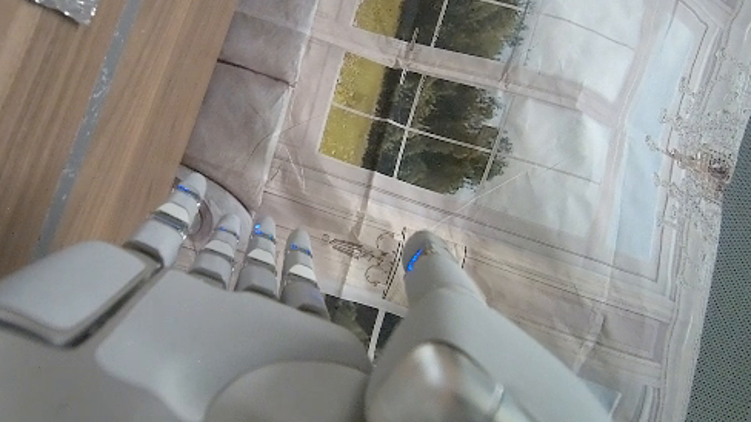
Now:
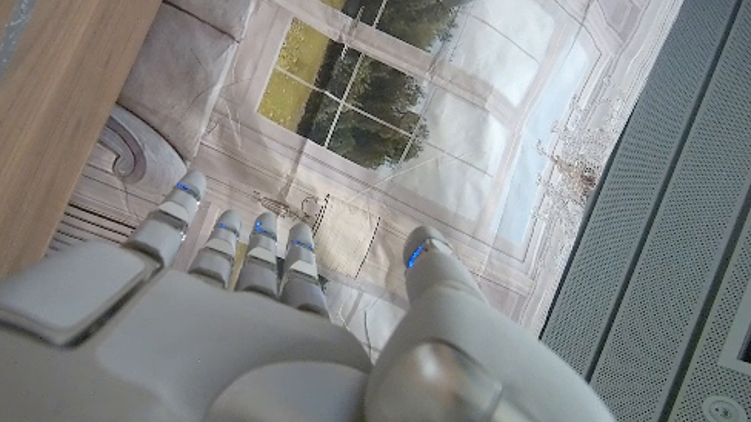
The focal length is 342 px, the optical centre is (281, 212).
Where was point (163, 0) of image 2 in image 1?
[218, 60]
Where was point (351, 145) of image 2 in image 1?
[423, 171]
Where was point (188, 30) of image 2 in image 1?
[243, 83]
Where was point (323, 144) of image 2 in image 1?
[392, 174]
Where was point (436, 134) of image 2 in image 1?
[521, 146]
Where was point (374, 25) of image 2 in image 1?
[432, 44]
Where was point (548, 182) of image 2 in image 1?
[669, 181]
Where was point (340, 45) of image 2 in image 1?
[398, 70]
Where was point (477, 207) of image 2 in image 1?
[586, 221]
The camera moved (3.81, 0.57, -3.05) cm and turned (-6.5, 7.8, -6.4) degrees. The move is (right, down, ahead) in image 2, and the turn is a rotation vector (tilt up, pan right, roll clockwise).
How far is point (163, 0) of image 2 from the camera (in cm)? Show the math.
Same point in image 1: (218, 60)
Lens distortion: small, but non-square pixels can throw off triangulation
Depth ≈ 51.2 cm
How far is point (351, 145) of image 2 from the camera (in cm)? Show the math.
Same point in image 1: (423, 171)
Lens distortion: small
Without the rotation = (423, 171) rotated by (6.5, -7.8, 6.4) degrees = (379, 147)
Shift in x = 379 - 351 = 28 px
Pixels from centre = 379 - 281 = 98 px
Depth = (focal length × move right - pixels from centre × move ahead) / shift = (342 × 3.81 - 98 × (-3.05)) / 28 = (1303.02 - (-298.9)) / 28 = 1601.92 / 28 = 57.2 cm
